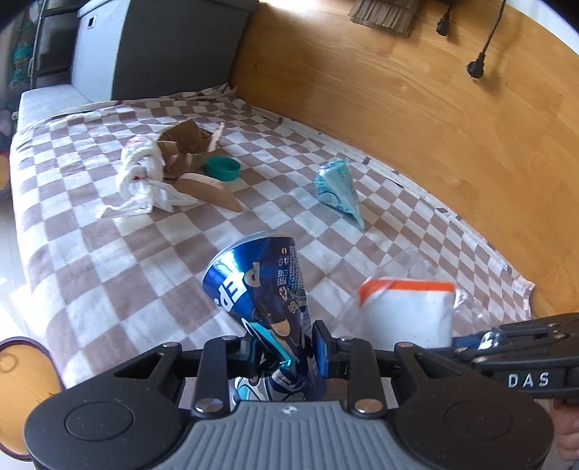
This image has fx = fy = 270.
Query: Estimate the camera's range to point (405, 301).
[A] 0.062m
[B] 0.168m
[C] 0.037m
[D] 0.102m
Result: [B]
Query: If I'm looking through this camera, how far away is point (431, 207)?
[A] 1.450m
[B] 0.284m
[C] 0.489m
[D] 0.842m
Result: [C]
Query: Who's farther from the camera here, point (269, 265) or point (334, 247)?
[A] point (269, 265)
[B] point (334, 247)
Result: [B]
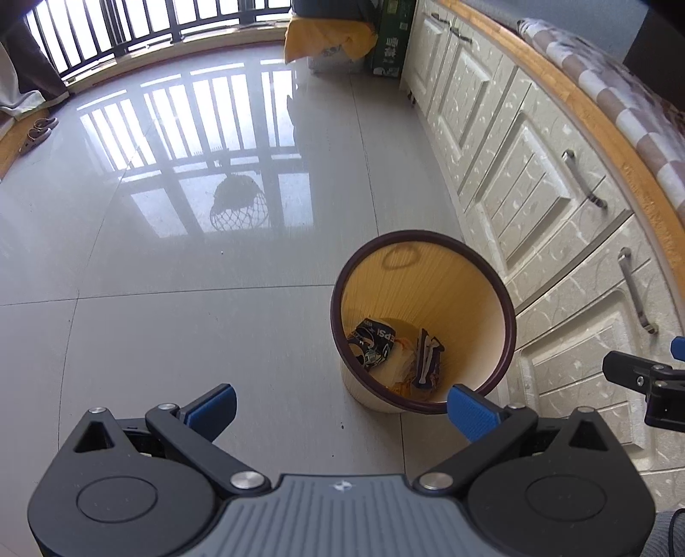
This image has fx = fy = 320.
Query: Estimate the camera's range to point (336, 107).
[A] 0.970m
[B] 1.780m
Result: [A]
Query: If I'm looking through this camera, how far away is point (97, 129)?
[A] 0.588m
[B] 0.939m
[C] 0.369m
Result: [B]
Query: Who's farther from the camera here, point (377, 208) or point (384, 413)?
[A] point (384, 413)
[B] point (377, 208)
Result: [B]
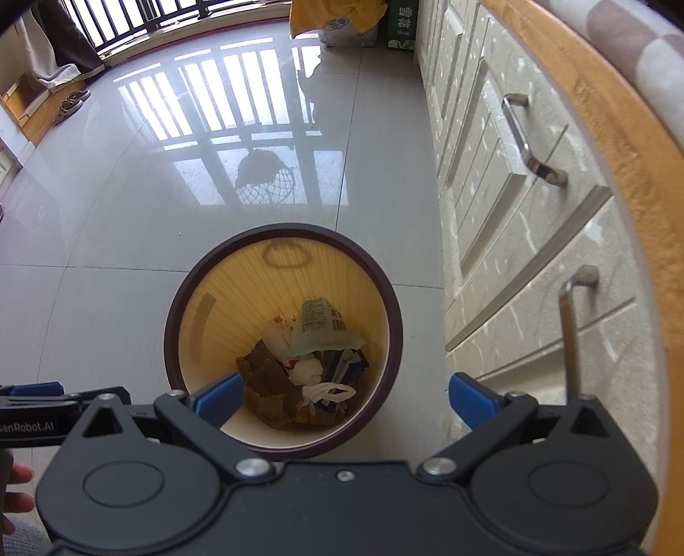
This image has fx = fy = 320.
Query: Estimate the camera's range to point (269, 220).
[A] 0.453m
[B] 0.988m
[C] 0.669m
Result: [C]
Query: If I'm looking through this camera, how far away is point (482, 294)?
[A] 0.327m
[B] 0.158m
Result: [A]
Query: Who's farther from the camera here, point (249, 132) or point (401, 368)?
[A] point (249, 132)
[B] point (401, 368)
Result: [A]
